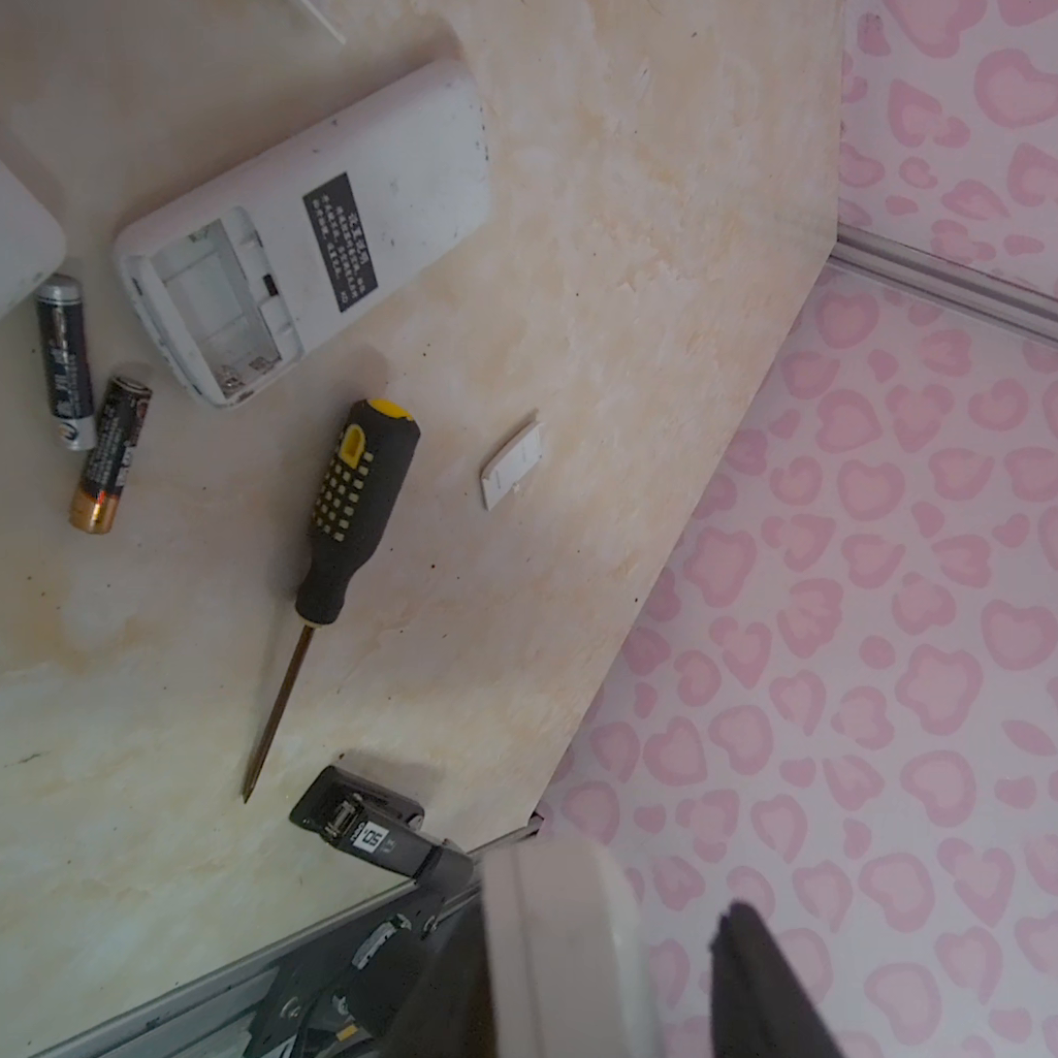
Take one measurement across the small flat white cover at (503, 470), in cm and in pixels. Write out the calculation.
Physical size ≈ 5.3 cm
Edge pixels: (481, 495), (543, 429)
Size in the image = √((543 - 481)² + (495 - 429)²) = 91 px
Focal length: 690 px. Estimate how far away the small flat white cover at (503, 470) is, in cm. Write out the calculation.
Distance = focal length · physical size / size in the image = 690 · 5.3 / 91 = 40.2 cm
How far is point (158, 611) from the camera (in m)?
0.244
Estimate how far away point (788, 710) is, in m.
0.779
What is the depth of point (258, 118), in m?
0.199
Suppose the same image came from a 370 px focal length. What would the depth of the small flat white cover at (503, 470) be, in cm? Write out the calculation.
Distance = focal length · physical size / size in the image = 370 · 5.3 / 91 = 21.5 cm
